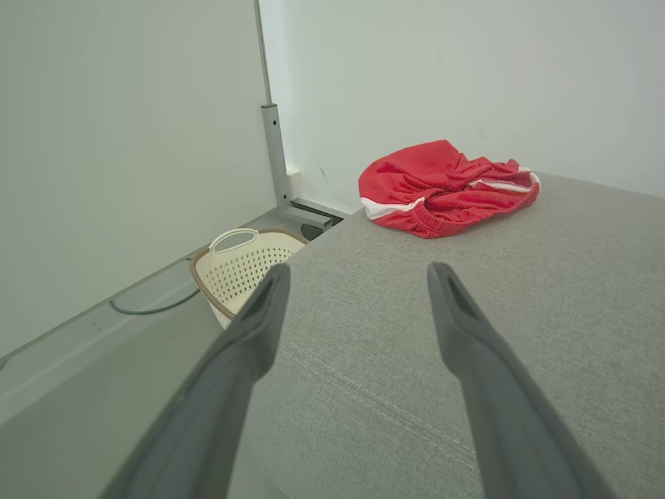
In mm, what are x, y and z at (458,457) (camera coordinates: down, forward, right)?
(133, 202, 80)

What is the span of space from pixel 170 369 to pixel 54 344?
0.235m

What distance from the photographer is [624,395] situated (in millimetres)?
197

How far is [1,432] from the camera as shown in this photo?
0.560m

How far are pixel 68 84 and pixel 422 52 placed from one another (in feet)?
2.174

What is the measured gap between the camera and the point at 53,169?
23.50 inches

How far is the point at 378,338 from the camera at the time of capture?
0.267 metres

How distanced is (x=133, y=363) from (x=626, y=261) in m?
0.808

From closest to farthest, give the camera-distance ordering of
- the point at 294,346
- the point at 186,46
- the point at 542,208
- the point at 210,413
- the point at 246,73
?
the point at 210,413
the point at 294,346
the point at 542,208
the point at 186,46
the point at 246,73

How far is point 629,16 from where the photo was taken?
19.50 inches

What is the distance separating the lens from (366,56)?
796 mm

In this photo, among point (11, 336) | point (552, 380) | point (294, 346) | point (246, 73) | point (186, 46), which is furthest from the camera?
point (246, 73)

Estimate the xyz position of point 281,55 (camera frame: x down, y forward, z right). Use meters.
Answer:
(-0.519, 0.926, -0.135)

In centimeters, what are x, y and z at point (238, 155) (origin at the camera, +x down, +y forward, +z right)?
(-24.3, 89.9, -24.2)

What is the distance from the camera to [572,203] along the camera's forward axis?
39.5cm

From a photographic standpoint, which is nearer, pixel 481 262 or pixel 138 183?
pixel 481 262

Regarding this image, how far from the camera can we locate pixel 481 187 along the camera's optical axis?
0.405 m

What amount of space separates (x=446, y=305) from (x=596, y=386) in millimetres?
201

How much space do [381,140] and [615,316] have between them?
2.299ft

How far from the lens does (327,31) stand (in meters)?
0.832

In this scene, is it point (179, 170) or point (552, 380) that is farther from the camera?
point (179, 170)

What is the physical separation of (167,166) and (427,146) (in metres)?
0.568

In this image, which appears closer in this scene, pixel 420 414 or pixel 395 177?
pixel 420 414
